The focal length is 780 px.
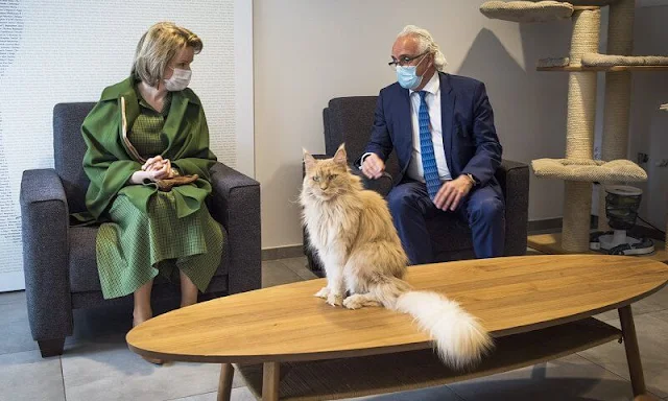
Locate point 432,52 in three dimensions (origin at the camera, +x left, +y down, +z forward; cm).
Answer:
(-39, -58, 303)

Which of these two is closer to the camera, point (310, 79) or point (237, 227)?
point (237, 227)

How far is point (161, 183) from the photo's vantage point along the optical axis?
8.74 feet

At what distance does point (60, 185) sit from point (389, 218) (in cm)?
134

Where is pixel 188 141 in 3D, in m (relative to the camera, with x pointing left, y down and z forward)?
(0.54, -0.22, 2.90)

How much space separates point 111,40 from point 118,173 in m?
0.81

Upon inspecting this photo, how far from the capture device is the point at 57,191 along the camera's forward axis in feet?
8.59

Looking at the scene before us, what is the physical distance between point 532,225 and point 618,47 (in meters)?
1.08

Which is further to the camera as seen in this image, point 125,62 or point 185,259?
point 125,62

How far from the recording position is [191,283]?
267 centimetres

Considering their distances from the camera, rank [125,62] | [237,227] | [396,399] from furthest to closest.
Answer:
[125,62], [237,227], [396,399]

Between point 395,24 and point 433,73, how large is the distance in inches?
32.2

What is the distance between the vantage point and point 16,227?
324 centimetres

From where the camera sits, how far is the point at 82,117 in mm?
3016

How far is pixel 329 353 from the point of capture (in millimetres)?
1628

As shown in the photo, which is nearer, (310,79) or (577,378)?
(577,378)

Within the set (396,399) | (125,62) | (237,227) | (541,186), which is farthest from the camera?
(541,186)

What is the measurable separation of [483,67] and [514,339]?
230 cm

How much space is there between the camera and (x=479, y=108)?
3.09m

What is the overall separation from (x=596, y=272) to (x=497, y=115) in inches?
81.6

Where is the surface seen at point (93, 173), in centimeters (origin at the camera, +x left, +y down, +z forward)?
(86, -10, 279)

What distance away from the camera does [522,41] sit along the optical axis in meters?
4.14

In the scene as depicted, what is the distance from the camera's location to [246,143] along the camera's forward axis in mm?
3584
